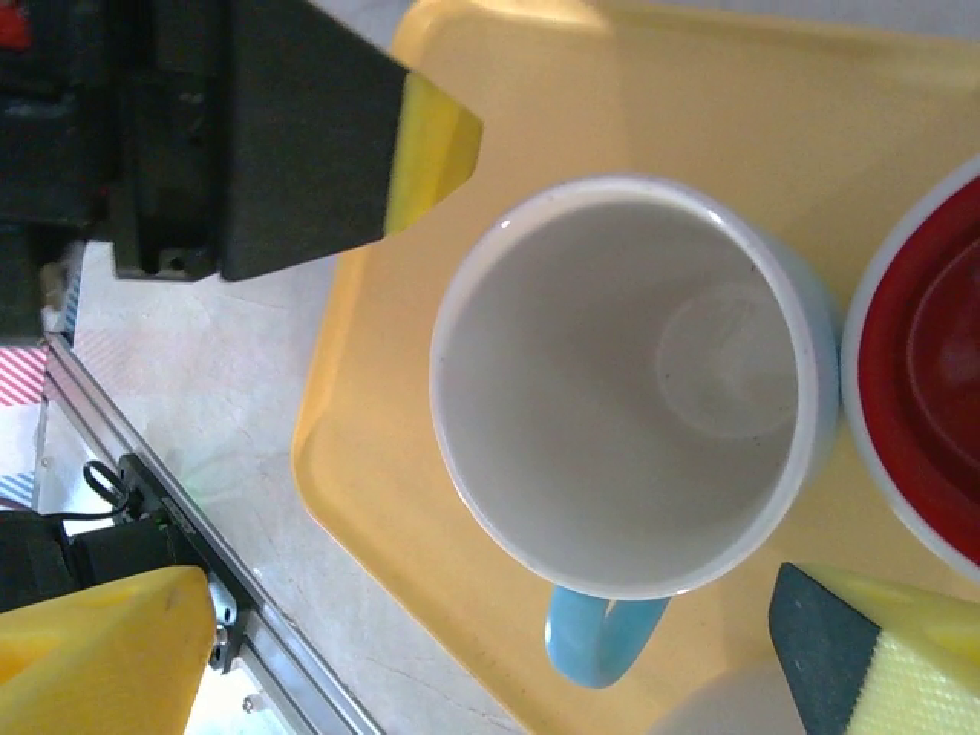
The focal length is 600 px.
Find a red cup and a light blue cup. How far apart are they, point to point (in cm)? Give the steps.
Red cup: at (910, 351), depth ≈ 16.0 cm
Light blue cup: at (634, 363), depth ≈ 20.3 cm
Gap in the image plane ≈ 6.4 cm
Depth gap = 20.3 - 16.0 = 4.3 cm
Total distance = √(gap in the image plane² + depth gap²) = √(6.4² + 4.3²) = 7.7 cm
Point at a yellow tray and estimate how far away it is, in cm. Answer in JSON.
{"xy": [818, 129], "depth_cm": 18.0}
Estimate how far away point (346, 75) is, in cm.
11.4
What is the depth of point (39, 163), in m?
0.084
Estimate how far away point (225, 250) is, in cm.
12.5
